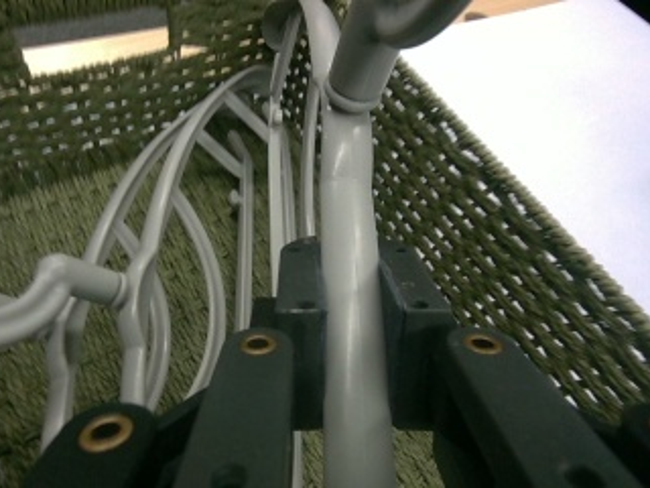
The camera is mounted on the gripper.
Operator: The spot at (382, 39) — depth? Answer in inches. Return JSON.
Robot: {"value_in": 3.4}
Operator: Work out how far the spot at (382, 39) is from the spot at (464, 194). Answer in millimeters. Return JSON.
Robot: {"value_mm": 158}
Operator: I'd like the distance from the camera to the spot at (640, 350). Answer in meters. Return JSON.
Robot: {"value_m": 0.186}
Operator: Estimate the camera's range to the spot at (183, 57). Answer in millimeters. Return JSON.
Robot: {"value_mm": 278}
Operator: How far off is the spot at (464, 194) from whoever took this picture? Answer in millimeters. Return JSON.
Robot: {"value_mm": 233}
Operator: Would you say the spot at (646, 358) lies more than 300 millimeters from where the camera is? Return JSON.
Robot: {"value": false}
